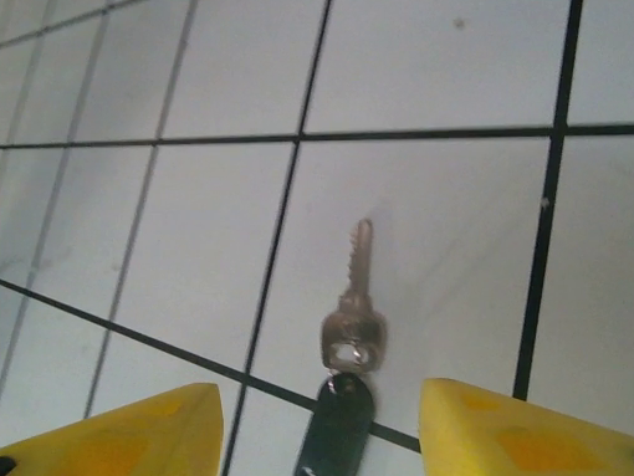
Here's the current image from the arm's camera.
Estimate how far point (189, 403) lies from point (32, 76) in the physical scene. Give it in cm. Just about 40.3 cm.
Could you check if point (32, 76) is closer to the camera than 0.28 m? Nope.
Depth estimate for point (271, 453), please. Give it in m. Maybe 0.181 m.
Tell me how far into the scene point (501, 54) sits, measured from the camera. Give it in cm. About 16.1 cm.
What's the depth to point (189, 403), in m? I'd say 0.080 m.
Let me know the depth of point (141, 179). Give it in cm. 26.6 cm from the camera.
